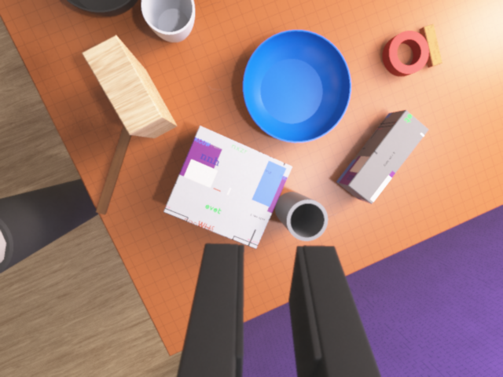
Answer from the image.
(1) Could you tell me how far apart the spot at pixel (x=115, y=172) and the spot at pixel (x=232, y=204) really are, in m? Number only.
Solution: 0.155
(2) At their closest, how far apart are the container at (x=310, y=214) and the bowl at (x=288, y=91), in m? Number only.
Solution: 0.063
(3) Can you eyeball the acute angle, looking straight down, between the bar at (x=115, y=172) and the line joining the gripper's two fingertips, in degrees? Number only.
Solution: 72
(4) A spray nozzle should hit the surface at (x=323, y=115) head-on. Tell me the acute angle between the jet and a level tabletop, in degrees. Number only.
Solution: 53
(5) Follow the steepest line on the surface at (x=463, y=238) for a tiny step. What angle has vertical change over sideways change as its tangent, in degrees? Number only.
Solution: 90
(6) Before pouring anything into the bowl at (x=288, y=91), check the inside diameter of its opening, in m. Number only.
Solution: 0.127
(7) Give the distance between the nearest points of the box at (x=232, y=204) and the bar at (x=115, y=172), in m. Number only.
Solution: 0.070
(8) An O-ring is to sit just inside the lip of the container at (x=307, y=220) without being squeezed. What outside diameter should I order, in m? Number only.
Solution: 0.039
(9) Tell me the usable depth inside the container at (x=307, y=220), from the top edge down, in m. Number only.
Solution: 0.079
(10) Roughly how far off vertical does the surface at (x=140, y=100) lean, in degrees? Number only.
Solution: 90
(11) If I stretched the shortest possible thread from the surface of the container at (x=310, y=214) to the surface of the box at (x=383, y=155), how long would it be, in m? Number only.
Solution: 0.046
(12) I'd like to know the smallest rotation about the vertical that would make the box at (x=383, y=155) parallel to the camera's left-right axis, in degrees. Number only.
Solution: 53
